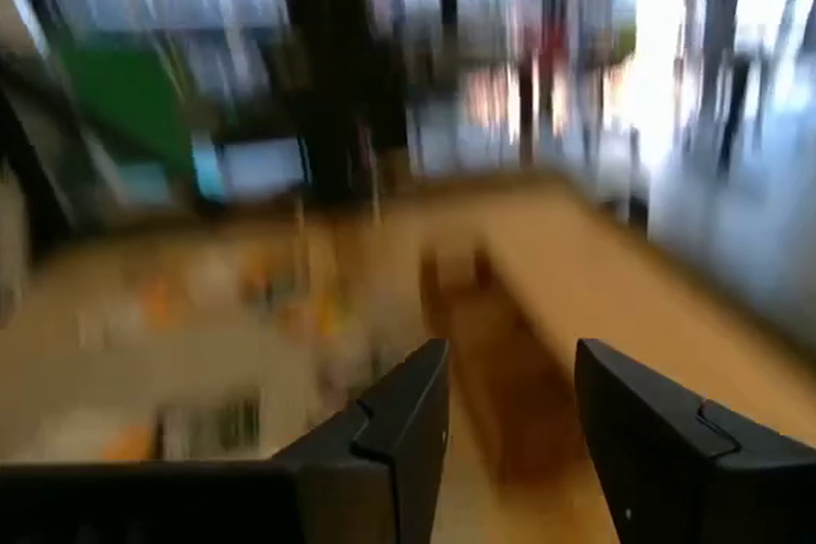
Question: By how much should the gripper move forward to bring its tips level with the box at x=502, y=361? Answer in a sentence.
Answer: Ignoring sideways offset, the box at x=502, y=361 is ahead of the fingertips along the approach axis by 23.3 centimetres.

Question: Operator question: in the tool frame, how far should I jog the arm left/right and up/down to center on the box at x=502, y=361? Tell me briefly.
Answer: Shift 0.9 centimetres right and 14.0 centimetres down.

